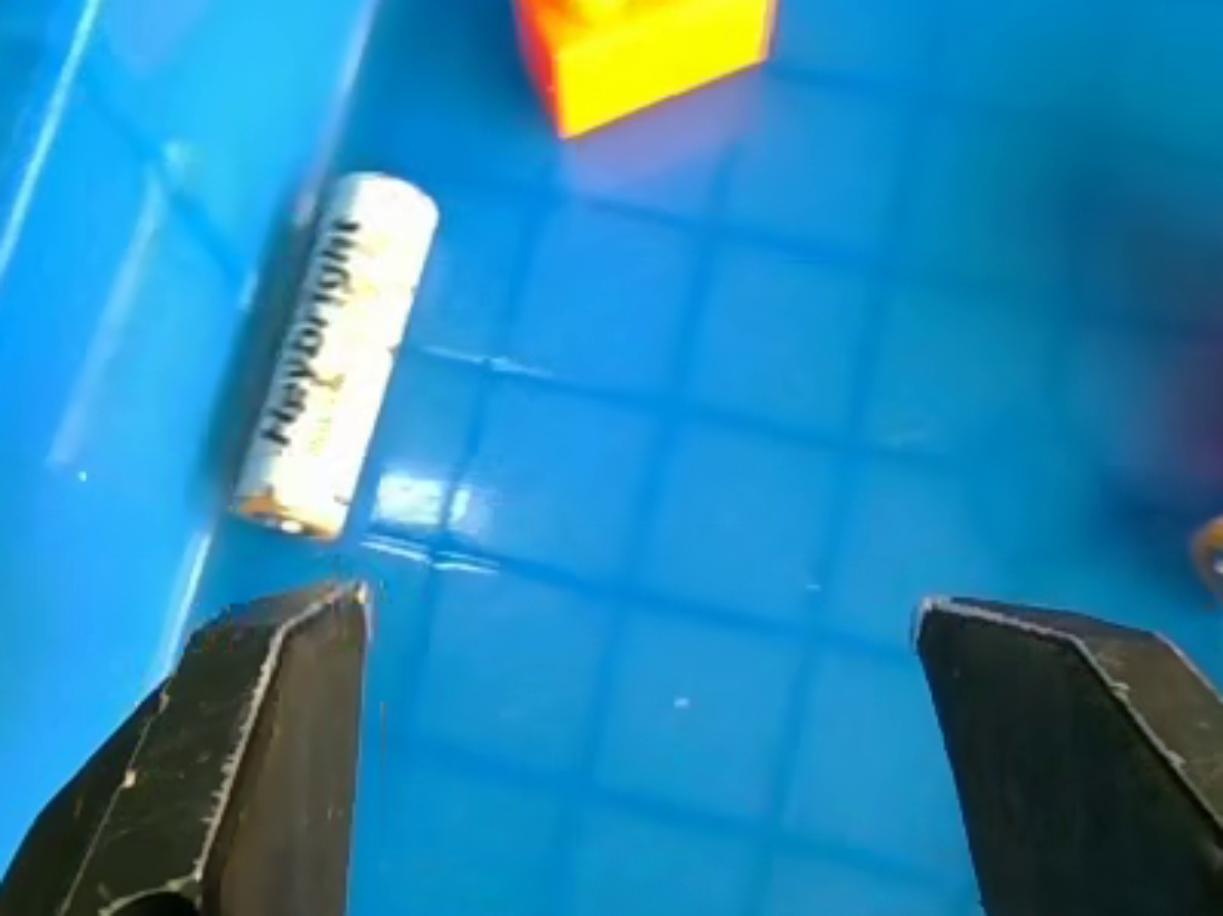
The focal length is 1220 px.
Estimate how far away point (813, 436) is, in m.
0.157
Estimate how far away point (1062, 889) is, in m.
0.081
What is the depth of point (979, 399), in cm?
15.7
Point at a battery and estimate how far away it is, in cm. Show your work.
Pixel: (332, 347)
Endpoints: (282, 531), (392, 180)
Apparent size = √((392 − 282)² + (531 − 180)²) = 368 px
Real size ≈ 4.8 cm
Distance = focal length × real size / apparent size = 1220 × 4.8 / 368 = 15.9 cm
